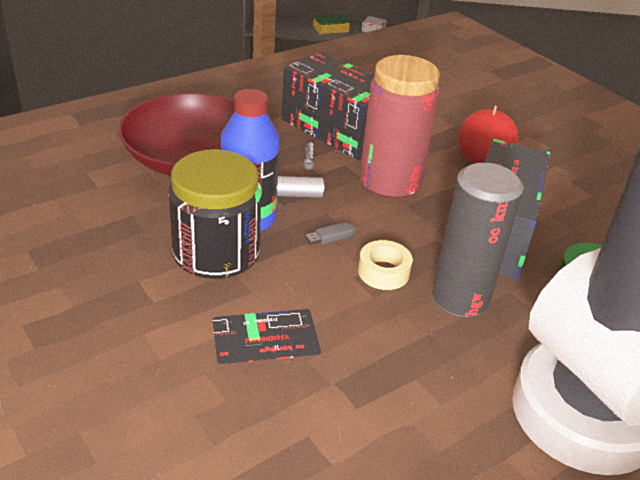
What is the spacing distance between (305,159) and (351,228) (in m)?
0.128

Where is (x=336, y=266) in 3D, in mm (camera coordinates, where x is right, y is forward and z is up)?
(16, 716, -25)

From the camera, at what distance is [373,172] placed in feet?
2.606

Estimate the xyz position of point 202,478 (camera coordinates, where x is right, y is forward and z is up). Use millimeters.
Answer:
(-82, 528, -166)

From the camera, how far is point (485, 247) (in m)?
0.619

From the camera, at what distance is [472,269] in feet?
2.082

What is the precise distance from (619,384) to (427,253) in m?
0.275

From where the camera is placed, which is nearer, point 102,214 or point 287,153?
point 102,214

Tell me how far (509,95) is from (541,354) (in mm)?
516

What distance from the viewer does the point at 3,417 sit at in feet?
1.821

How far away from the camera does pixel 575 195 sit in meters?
0.840

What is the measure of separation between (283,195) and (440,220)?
166mm

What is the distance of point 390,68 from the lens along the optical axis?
2.443 feet

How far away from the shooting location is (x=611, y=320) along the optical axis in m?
0.499

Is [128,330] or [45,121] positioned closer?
[128,330]

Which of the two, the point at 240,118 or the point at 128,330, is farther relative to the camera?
the point at 240,118

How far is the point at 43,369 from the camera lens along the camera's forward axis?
59.3 cm

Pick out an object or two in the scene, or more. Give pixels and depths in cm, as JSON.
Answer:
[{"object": "card", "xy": [265, 336], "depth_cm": 63.7}, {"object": "plug", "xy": [331, 233], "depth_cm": 73.8}]
